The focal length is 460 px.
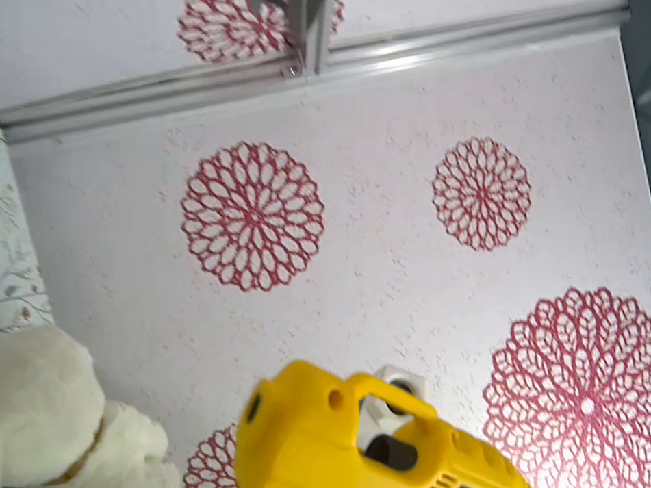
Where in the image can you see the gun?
[369,487]

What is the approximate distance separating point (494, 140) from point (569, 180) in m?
0.149

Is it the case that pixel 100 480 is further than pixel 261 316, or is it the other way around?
pixel 261 316

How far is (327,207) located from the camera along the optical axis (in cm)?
72.3

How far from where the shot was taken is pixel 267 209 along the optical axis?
71.6 cm

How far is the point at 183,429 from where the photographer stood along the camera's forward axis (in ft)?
2.225

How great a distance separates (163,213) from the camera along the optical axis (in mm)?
705

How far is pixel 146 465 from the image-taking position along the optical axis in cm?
47.1

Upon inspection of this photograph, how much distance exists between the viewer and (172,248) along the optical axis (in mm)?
701

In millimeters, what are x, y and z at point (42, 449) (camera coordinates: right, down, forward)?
(-216, 151, 375)

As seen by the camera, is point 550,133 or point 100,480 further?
point 550,133

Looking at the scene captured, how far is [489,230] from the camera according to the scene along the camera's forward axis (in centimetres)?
73.9

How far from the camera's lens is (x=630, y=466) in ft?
2.341

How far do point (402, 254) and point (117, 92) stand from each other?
0.440 m

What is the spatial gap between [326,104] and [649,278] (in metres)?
0.629

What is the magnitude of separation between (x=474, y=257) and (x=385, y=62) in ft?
1.030

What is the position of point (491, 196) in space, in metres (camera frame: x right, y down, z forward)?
(0.275, -0.073, 0.746)

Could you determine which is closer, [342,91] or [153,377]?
[153,377]
